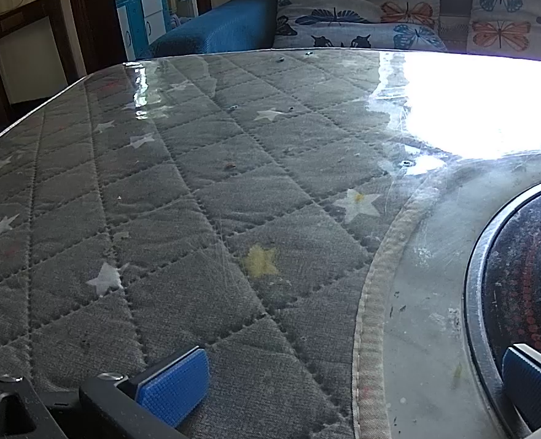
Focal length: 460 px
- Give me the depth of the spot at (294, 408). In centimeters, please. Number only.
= 14
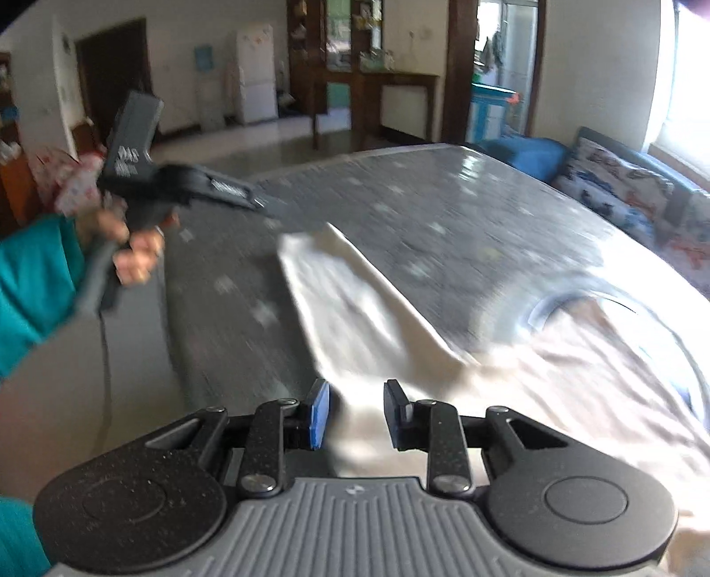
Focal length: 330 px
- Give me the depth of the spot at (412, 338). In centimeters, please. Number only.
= 27
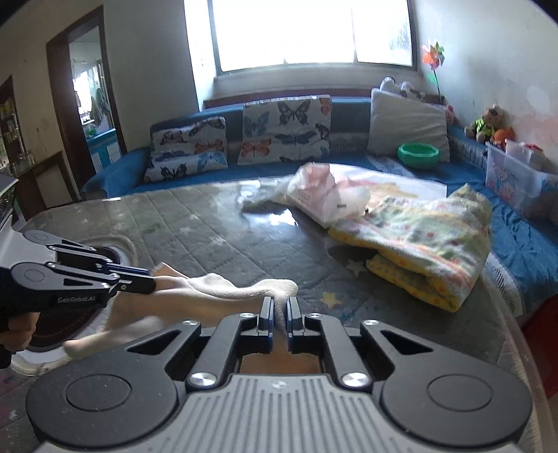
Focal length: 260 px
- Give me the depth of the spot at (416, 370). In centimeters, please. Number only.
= 6
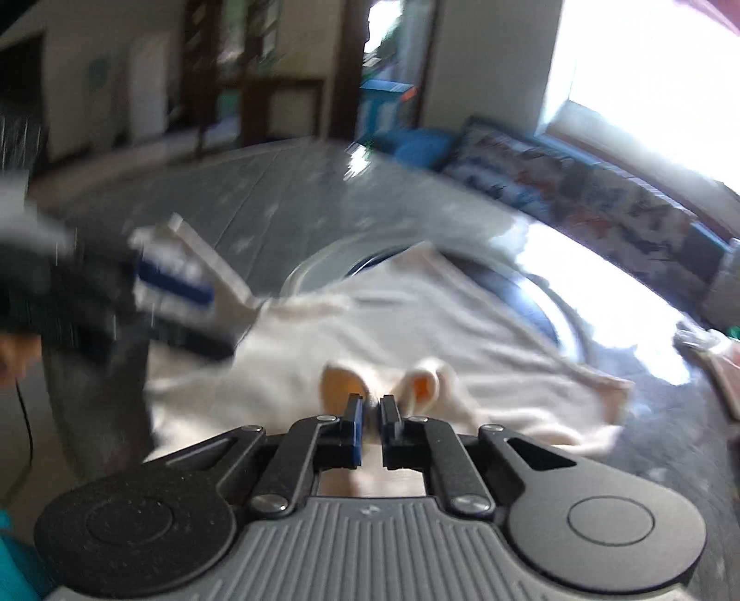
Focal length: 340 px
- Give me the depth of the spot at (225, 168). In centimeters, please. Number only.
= 58
